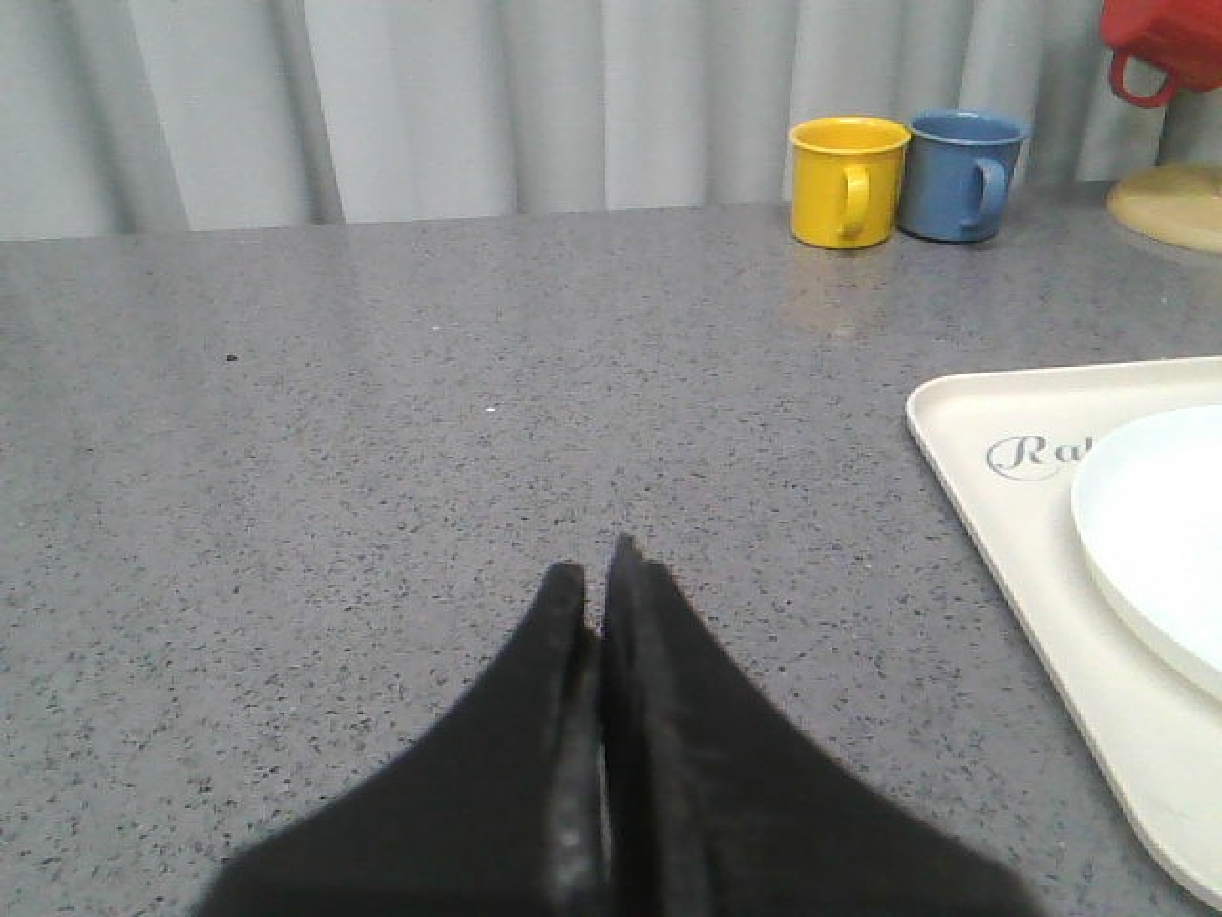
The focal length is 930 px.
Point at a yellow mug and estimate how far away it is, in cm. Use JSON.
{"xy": [846, 157], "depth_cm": 58.5}
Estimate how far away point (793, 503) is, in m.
0.394
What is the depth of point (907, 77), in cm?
68.6
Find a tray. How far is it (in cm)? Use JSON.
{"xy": [1003, 438], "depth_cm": 42.4}
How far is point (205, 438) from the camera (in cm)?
45.9
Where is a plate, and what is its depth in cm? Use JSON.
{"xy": [1148, 486], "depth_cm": 37.9}
